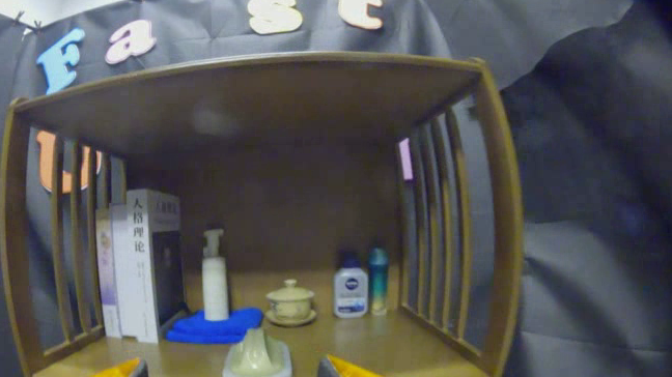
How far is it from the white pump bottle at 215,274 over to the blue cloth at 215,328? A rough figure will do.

Estimated: 5 inches.

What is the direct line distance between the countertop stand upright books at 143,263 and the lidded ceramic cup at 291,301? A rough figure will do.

approx 10 inches

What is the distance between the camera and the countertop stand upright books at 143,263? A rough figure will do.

I'd estimate 16 inches.

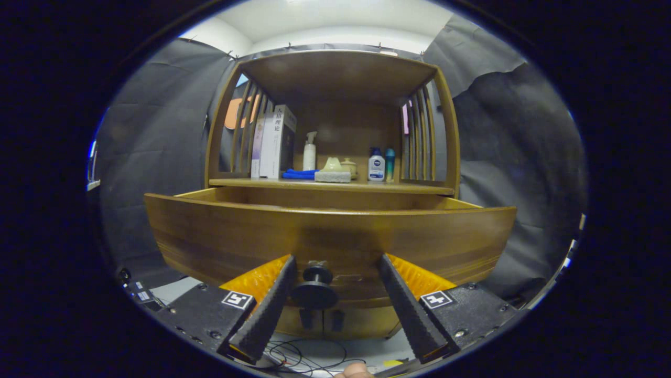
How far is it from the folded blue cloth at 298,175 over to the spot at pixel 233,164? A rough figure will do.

Estimated: 8 inches.

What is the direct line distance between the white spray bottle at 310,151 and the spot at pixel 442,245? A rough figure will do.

approx 21 inches

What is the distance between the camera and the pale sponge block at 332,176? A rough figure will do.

I'd estimate 13 inches.

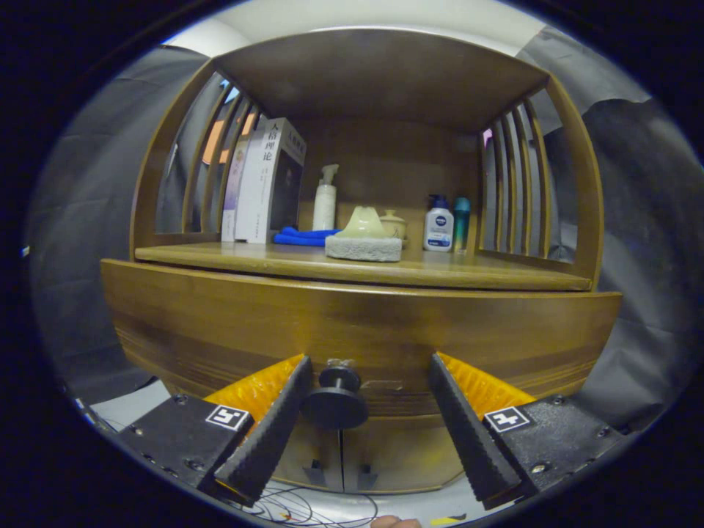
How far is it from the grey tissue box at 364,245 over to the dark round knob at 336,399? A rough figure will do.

Estimated: 6 inches.

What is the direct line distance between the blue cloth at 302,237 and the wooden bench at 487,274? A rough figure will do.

approx 11 inches

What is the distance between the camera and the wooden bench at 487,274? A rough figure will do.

I'd estimate 7 inches.

